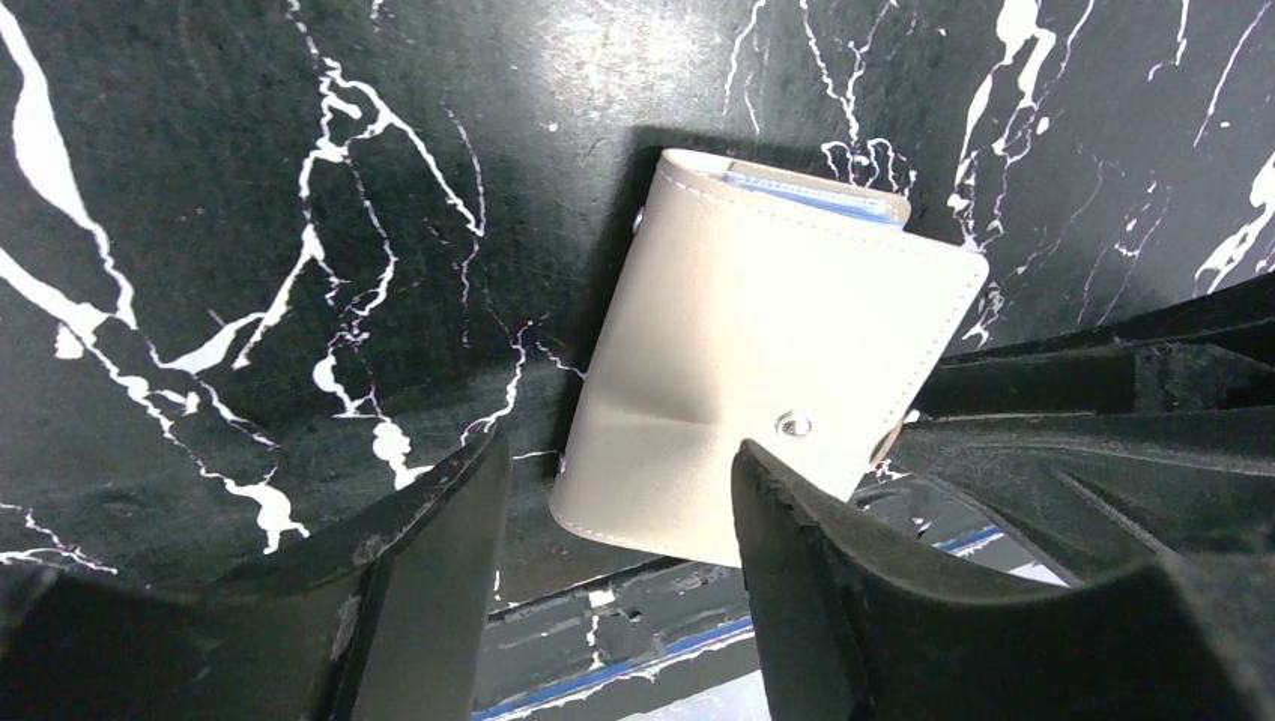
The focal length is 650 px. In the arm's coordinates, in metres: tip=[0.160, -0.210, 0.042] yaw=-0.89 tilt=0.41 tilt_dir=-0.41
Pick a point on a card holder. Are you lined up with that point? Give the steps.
Card holder: at (790, 307)
Going straight down, the gripper lands at: (591, 397)
Offset right in the image ≈ 0.041 m
Offset up in the image ≈ 0.028 m
Image right, in the arm's axes = (cos(yaw), sin(yaw)) = (cos(-0.89), sin(-0.89)) = (0.629, -0.777)
Image up, in the arm's axes = (-sin(yaw), cos(yaw)) = (0.777, 0.629)
Move = offset right * image right + offset up * image up = 0.041 * (0.629, -0.777) + 0.028 * (0.777, 0.629) = (0.048, -0.014) m
Goal = tip + move = (0.160, -0.210) + (0.048, -0.014) = (0.208, -0.224) m
Length of the move = sqrt(0.048^2 + (-0.014)^2) = 0.050 m
Lined up (within 0.02 m)? 0.050 >= 0.02, so no
